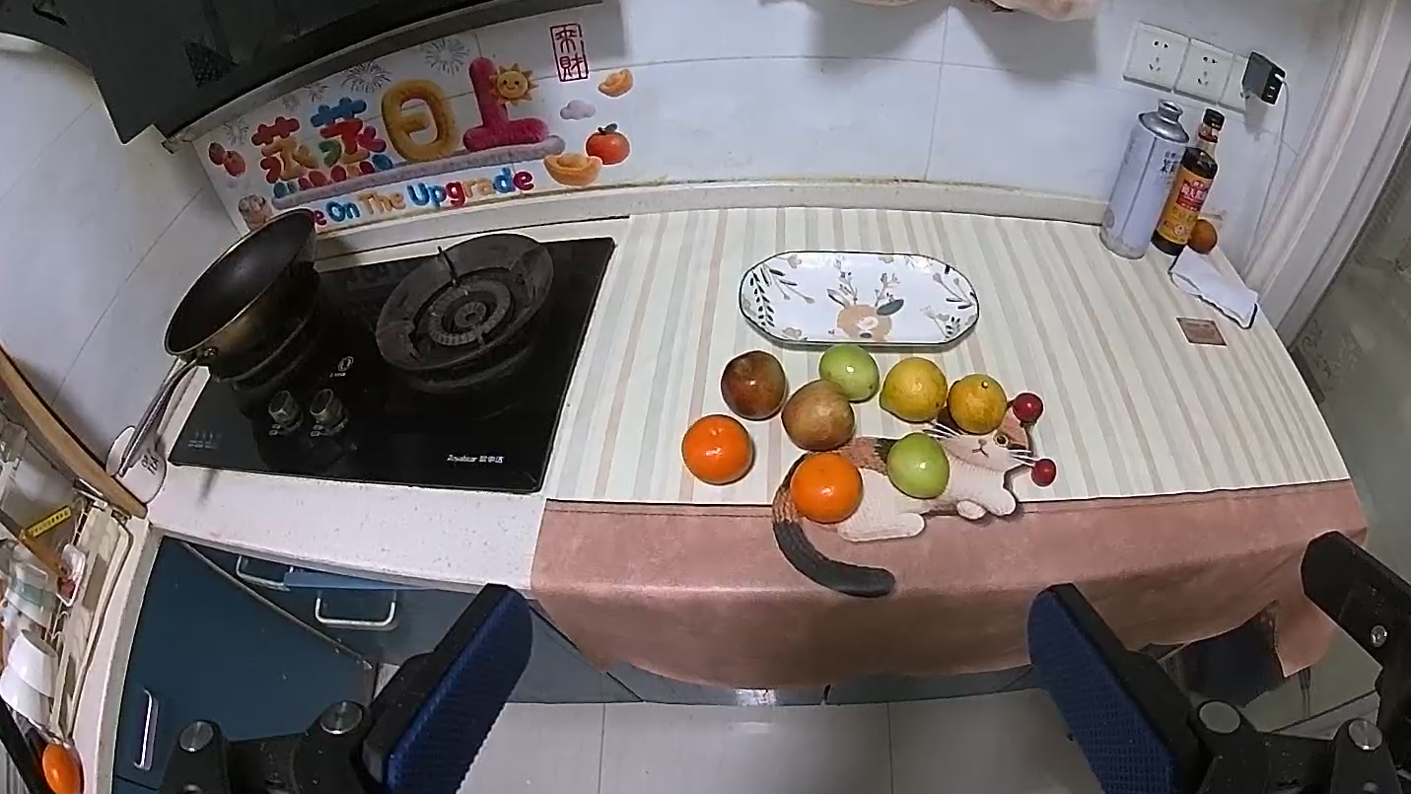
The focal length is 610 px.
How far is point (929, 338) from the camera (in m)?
0.67
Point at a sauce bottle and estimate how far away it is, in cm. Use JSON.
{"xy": [1190, 190], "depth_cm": 70.4}
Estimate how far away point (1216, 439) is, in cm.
58.5
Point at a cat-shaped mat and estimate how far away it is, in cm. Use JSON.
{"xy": [971, 476], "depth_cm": 57.0}
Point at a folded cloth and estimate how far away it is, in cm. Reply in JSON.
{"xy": [1218, 294], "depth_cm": 72.1}
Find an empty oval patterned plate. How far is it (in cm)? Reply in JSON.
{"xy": [774, 294], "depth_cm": 72.0}
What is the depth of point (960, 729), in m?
1.11
